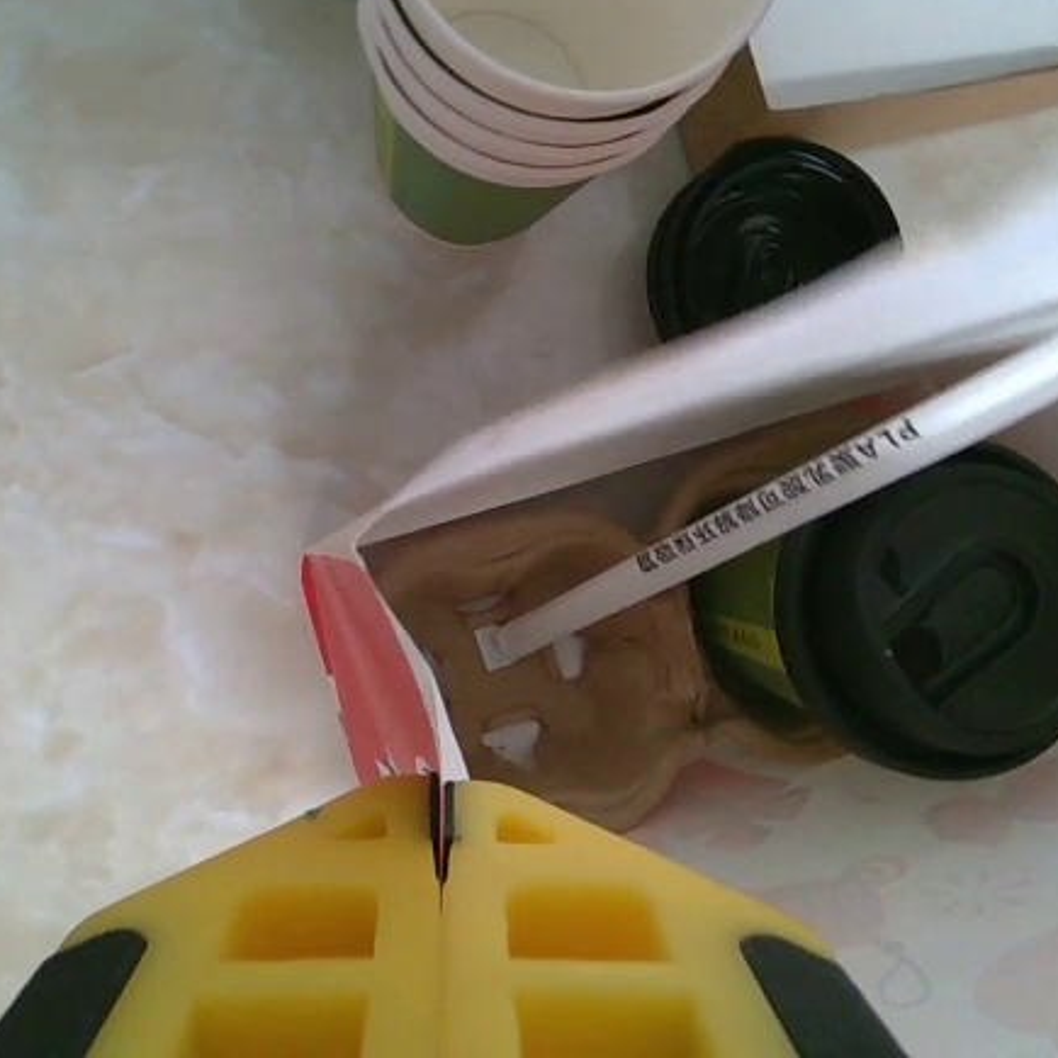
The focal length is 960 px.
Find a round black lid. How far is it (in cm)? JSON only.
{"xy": [779, 212], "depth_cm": 33.8}
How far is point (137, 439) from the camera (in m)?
0.329
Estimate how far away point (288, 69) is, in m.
0.342
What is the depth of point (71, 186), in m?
0.330
